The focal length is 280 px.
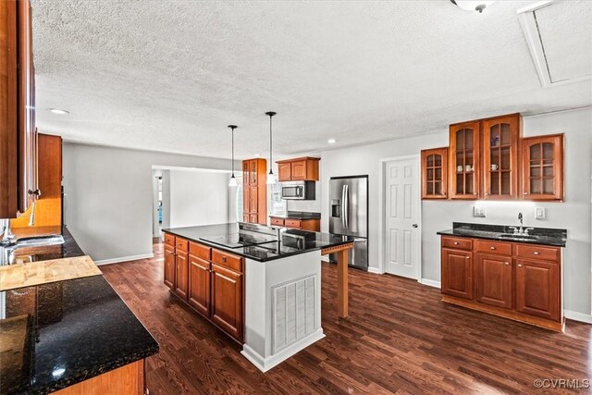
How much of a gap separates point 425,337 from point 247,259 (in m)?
1.94

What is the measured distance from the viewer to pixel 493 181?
3477mm

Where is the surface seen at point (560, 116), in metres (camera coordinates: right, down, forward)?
(3.03, -0.93, 3.23)

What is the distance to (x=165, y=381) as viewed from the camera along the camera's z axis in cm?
217

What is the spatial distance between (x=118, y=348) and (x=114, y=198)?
18.1 ft

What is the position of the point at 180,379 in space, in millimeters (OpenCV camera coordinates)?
(-898, 1421, 2195)

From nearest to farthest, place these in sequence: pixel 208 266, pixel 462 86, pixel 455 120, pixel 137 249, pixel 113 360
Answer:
pixel 113 360 → pixel 462 86 → pixel 208 266 → pixel 455 120 → pixel 137 249

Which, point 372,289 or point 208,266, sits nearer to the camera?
point 208,266

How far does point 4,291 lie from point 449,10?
2.81 meters

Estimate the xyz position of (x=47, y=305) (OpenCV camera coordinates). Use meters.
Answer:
(-1.21, 0.53, 1.37)

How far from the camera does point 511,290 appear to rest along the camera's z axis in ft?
10.3

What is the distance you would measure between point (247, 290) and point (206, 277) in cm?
76

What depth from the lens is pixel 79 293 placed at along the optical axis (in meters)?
1.53

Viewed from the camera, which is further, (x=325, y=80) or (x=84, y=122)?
(x=84, y=122)

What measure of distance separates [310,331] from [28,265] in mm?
2342

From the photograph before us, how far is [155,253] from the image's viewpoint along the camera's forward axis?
257 inches

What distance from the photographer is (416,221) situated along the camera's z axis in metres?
4.53

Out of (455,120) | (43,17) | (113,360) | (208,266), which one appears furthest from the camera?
(455,120)

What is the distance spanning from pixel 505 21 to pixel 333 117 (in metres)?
2.02

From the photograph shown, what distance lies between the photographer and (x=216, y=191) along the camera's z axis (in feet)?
30.1

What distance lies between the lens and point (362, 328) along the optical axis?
2986 mm

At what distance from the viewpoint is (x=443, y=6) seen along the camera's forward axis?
139 centimetres

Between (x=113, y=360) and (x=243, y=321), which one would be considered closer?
(x=113, y=360)
